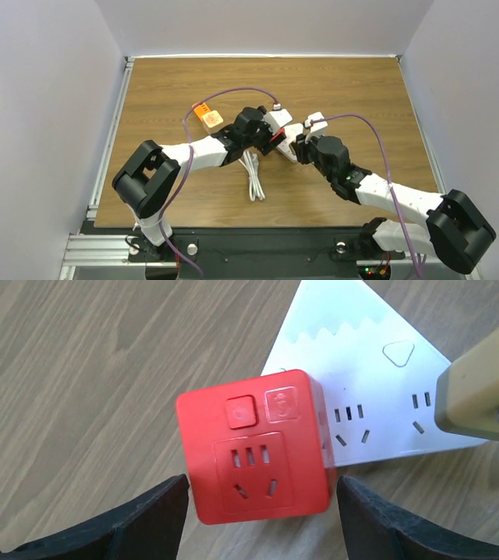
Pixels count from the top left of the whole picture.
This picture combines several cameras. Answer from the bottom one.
end effector tip to the red cube adapter near (253, 446) distance: 20 mm
lateral correction for the white triangular power strip near (367, 356): Right
remaining stroke from the gripper tips to the white triangular power strip near (367, 356): 70 mm
